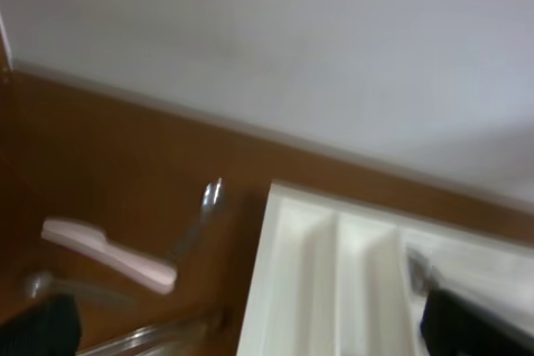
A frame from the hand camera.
Which direction and how far sideways to align the fingertips with the spoon seen at 214,193 (millimeters)? Answer in JSON. Use signs: + is right.
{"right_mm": -59}
Question for the scene: gripper goes 280 mm ahead in its facing direction — is the spoon seen at 214,193 still beyond it? Answer in JSON.
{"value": true}
